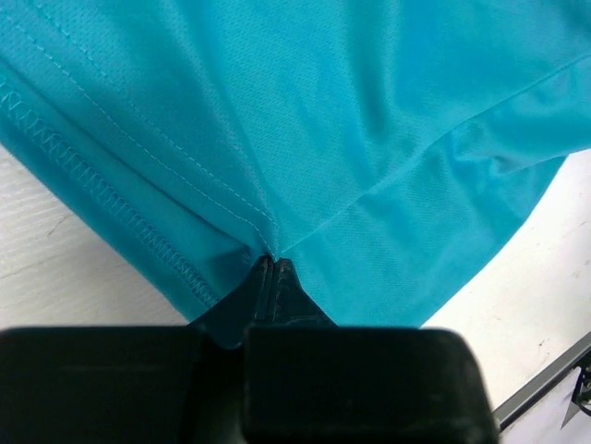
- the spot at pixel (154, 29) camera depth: 11.5 centimeters.
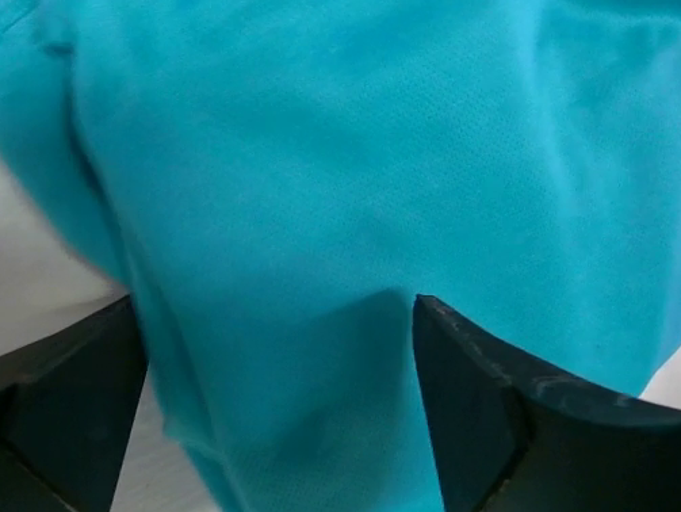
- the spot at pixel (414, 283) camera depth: 15.9 centimeters.
